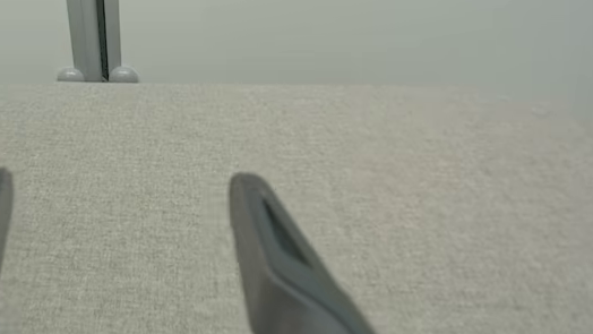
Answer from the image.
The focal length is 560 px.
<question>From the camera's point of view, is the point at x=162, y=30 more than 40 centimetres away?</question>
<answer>Yep.</answer>
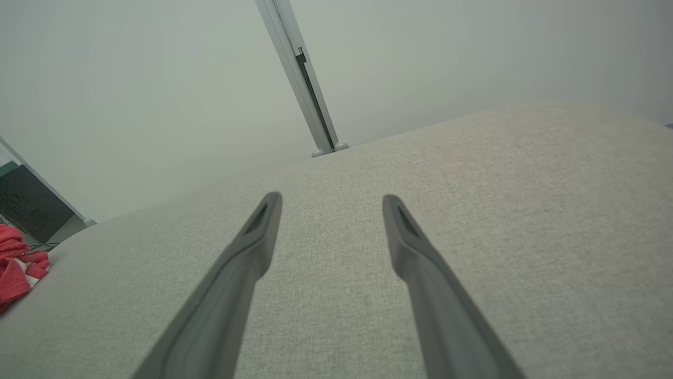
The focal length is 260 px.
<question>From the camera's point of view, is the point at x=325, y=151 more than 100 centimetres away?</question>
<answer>Nope.</answer>
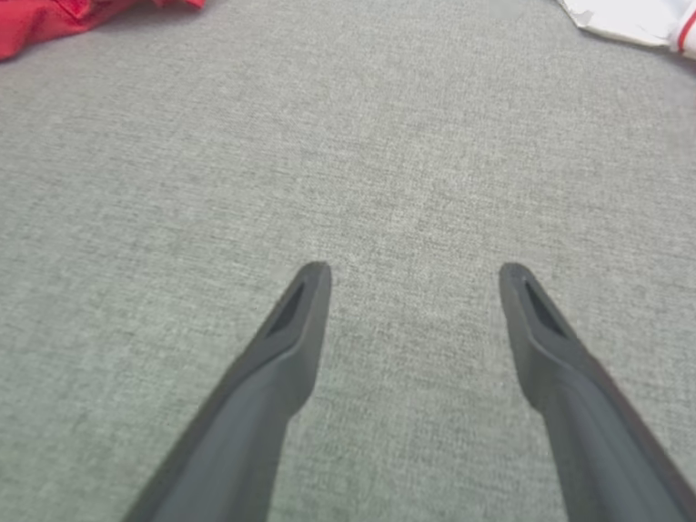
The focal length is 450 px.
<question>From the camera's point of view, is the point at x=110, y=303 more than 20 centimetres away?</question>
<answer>Nope.</answer>
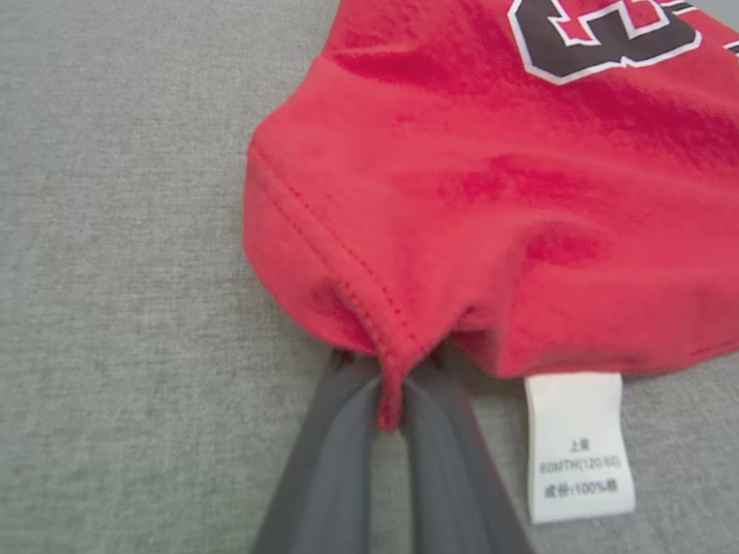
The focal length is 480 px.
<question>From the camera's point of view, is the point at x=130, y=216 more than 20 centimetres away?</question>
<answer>Nope.</answer>
